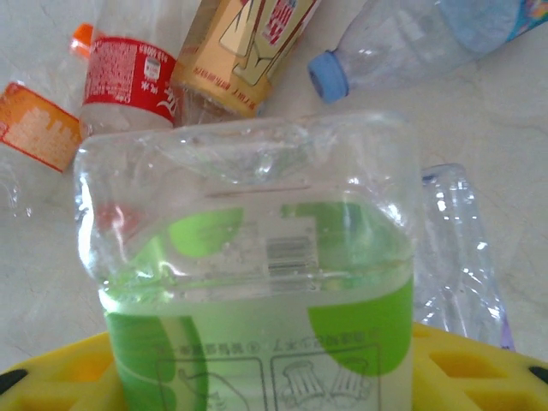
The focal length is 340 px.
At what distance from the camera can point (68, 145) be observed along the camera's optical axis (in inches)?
9.87

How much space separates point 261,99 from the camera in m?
0.224

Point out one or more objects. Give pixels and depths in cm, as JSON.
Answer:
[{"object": "green label", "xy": [257, 282], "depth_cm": 5.0}]

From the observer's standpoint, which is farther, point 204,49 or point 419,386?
point 204,49

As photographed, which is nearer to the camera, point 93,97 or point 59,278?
point 93,97

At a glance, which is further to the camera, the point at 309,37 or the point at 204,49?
the point at 309,37

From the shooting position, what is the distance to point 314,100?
0.848 ft

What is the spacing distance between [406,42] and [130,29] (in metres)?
0.178

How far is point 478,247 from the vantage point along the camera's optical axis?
23.4 centimetres

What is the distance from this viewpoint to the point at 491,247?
23.3cm

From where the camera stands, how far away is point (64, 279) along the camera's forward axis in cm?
27.1

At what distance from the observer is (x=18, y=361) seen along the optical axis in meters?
0.269

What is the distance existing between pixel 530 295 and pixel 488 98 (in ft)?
0.465

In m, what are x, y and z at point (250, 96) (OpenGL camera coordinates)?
(-0.012, 0.070, -0.214)

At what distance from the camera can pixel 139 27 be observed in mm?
223

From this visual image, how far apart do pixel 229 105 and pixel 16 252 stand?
22.3cm

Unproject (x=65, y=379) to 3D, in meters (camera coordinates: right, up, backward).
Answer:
(-0.041, -0.035, -0.066)

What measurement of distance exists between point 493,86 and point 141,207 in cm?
27.5
